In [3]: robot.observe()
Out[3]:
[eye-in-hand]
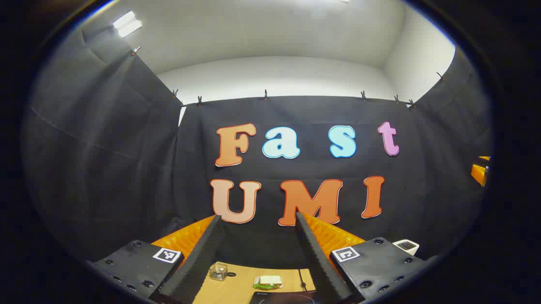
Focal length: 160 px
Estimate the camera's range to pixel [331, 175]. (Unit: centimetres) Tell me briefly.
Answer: It's about 78.4cm away.
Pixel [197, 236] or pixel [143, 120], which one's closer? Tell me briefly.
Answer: Pixel [197, 236], by the look of it.
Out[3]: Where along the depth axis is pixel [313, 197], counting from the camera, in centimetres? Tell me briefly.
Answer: It's 75.8cm away.
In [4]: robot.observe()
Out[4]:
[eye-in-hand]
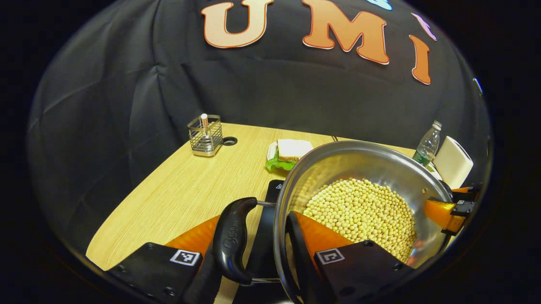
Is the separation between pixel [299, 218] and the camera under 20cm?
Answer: Yep
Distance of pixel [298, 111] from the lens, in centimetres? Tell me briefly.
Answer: I'd say 55.6cm.
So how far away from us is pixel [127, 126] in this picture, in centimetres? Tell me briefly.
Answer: 38.3cm.
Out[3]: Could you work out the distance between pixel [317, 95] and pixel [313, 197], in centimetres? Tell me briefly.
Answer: Around 79.5cm.
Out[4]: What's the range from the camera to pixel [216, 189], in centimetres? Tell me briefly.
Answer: The camera is 29.6cm from pixel [216, 189].
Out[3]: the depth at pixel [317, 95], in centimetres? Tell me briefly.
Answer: 103.1cm from the camera.
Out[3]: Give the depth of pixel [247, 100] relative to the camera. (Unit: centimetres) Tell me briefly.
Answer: About 108.9cm.
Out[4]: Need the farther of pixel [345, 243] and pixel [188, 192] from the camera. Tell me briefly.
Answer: The farther one is pixel [188, 192].
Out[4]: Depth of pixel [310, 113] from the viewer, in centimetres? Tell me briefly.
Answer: I'd estimate 55.1cm.
